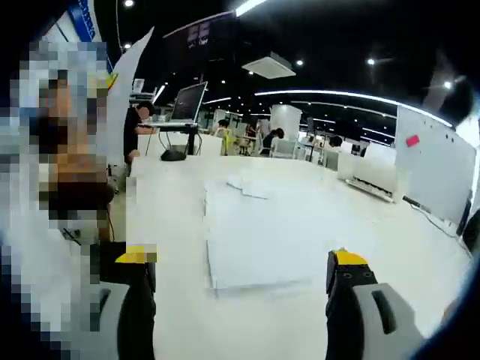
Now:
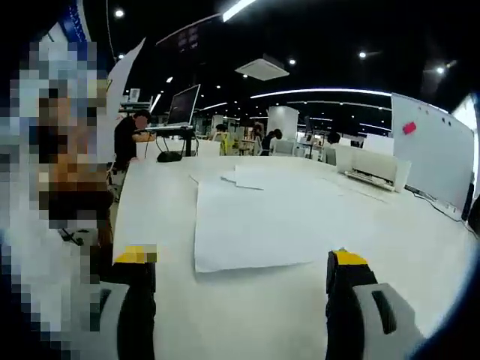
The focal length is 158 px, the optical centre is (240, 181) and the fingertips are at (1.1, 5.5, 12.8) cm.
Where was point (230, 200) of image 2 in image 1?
[237, 208]
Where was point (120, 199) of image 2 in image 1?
[125, 200]
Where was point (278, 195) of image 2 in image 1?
[283, 205]
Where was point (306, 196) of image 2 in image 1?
[309, 208]
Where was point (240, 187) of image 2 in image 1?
[246, 195]
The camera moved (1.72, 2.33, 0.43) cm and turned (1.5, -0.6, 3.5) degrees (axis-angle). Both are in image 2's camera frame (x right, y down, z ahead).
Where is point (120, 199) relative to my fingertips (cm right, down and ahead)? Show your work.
Same point in image 1: (125, 200)
Lens distortion: too large to triangulate
Depth ~ 21.3 cm
Right of the camera ~ -20.8 cm
Down from the camera ~ 3.1 cm
From the fingertips = (right, down, depth) - fingertips = (-20.8, 3.1, 21.3) - (1.1, 5.5, 12.8) = (-21.9, -2.4, 8.5) cm
Between the fingers? no
